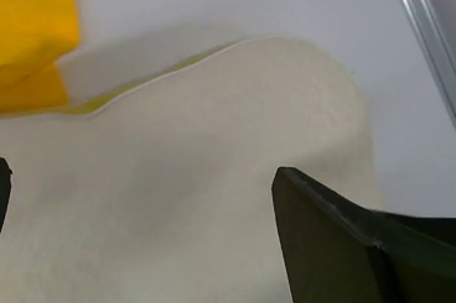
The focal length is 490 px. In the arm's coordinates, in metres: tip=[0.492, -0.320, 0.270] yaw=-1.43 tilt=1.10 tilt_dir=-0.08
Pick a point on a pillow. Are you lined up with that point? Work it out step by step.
Pillow: at (138, 293)
Spot straight below the gripper: (46, 187)
Offset right in the picture ≈ 0.060 m
Offset up in the picture ≈ -0.065 m
Picture right, in the arm's axes = (cos(yaw), sin(yaw)) = (cos(-1.43), sin(-1.43)) = (0.140, -0.990)
Picture up, in the arm's axes = (-sin(yaw), cos(yaw)) = (0.990, 0.140)
Move = offset right × picture right + offset up × picture up = 0.060 × (0.140, -0.990) + (-0.065) × (0.990, 0.140) = (-0.056, -0.068) m
Goal = tip + move = (0.492, -0.320) + (-0.056, -0.068) = (0.436, -0.388) m
Length of the move = √((-0.056)² + (-0.068)²) = 0.088 m
Lined up (within 0.02 m)? 0.088 ≥ 0.02, so no
